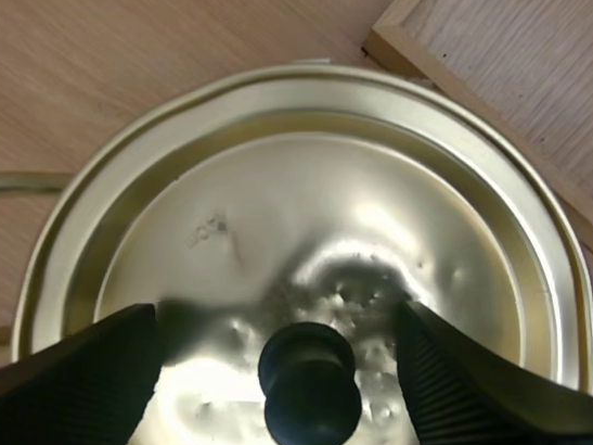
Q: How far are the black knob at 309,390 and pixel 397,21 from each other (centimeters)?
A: 14.1 cm
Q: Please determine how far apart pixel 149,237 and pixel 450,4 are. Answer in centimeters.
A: 15.6 cm
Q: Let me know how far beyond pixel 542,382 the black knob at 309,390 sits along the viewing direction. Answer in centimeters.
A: 2.9 cm
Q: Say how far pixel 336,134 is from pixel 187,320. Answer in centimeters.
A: 7.0 cm
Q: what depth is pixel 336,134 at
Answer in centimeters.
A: 12.3 cm
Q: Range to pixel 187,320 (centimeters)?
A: 12.7 cm
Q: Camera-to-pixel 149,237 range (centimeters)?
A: 12.7 cm
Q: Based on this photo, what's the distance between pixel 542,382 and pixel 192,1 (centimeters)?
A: 19.4 cm
